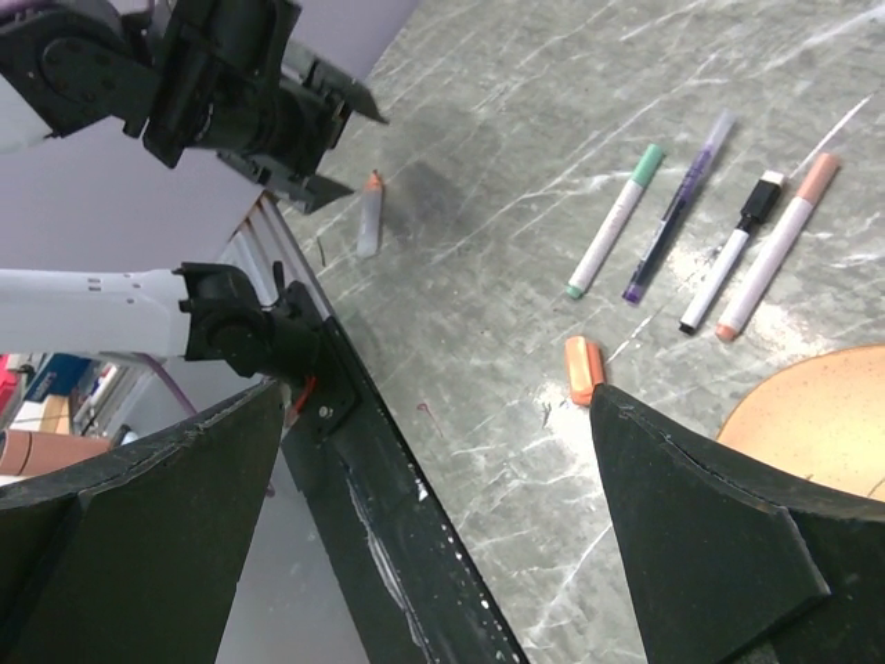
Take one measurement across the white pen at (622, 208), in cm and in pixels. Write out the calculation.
Actual size ≈ 12.3 cm
Endpoints: (571, 297), (658, 147)
Size in the image = √((658 − 571)² + (297 − 147)²) = 173 px
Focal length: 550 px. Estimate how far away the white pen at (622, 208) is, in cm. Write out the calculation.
Distance from the camera = focal length × actual size ÷ size in the image = 550 × 12.3 ÷ 173 = 39.1 cm
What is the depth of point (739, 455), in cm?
9.2
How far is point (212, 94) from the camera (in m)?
0.352
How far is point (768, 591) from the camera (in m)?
0.064
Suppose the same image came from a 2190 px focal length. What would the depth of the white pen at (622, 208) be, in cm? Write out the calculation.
Distance from the camera = focal length × actual size ÷ size in the image = 2190 × 12.3 ÷ 173 = 155.7 cm
